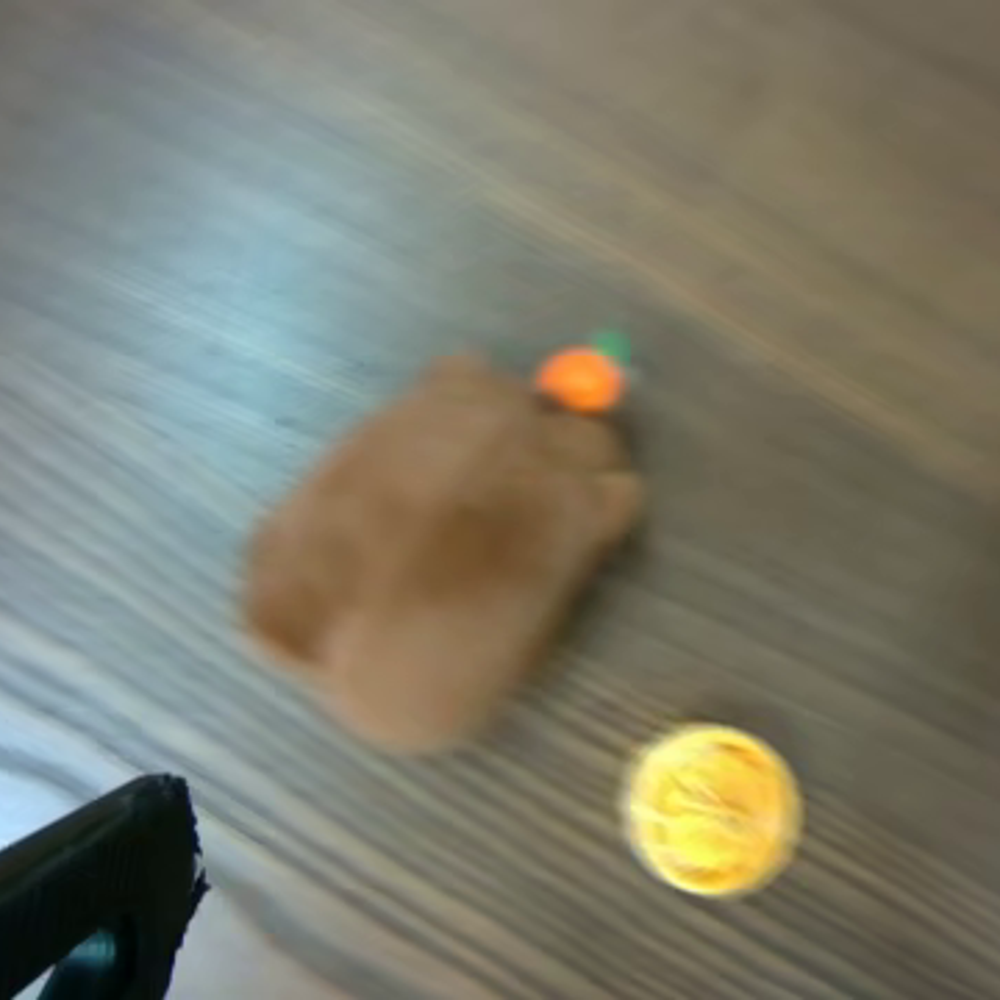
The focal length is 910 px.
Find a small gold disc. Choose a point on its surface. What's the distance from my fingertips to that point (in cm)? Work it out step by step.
Where the fingertips would meet: at (625, 821), depth ≈ 9.5 cm
Small gold disc: at (712, 809), depth ≈ 27.9 cm
Forward = object depth - fingertip depth = 27.9 - 9.5 = 18.4 cm
Right of the fingertips ≈ 2.5 cm
Down from the fingertips ≈ 6.2 cm
Distance = sqrt(forward^2 + right^2 + down^2) = sqrt(18.4^2 + 2.5^2 + 6.2^2) = 19.6 cm
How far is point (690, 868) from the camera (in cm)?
27.6
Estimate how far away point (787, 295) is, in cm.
32.7
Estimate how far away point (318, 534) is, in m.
0.22
